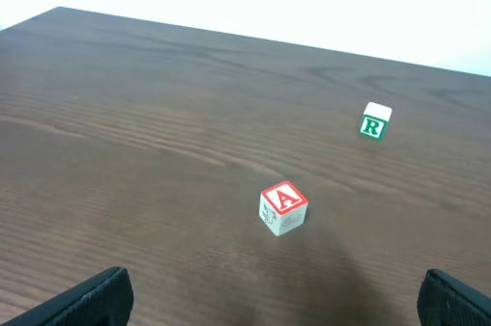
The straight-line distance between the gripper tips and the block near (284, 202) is 167 millimetres.
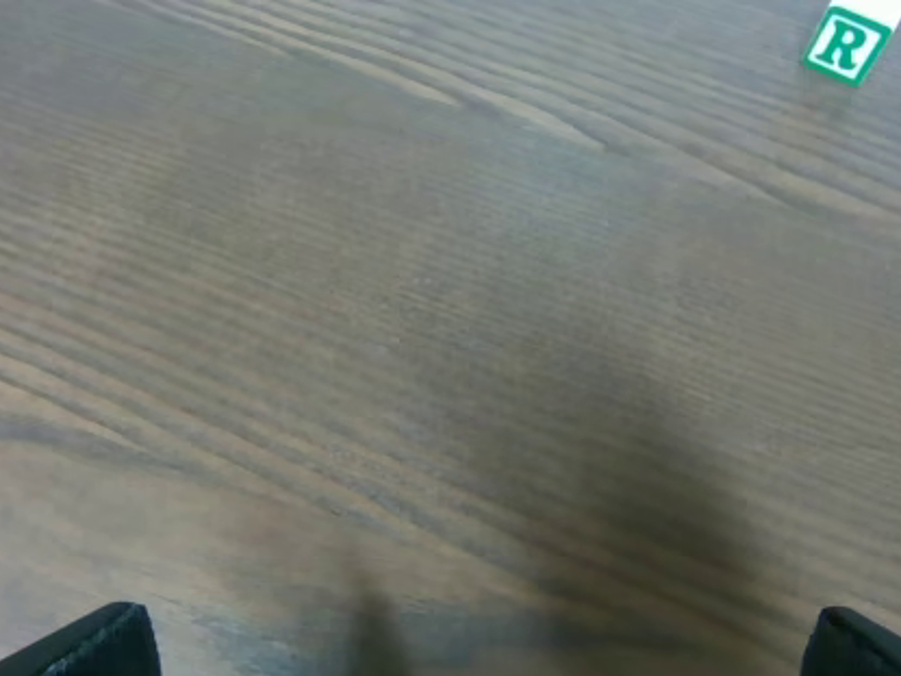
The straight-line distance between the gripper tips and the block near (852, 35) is 340 millimetres.
